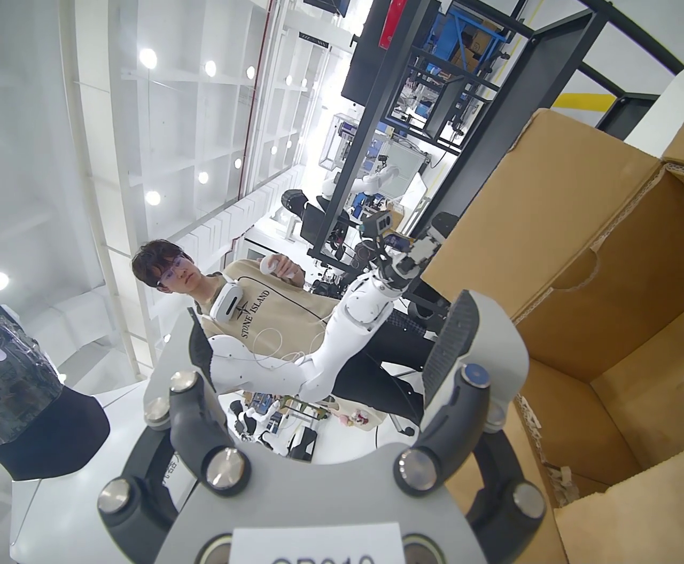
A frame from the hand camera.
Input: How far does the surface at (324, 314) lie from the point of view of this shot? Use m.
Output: Estimated at 0.947 m.
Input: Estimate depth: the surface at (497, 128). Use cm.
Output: Depth: 62.5 cm.
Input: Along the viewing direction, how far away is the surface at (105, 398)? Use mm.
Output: I'd say 389 mm.
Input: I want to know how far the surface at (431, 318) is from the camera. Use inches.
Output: That's 57.2 in.
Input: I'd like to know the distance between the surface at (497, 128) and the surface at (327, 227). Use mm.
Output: roughly 509 mm
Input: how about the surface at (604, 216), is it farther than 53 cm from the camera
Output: nope
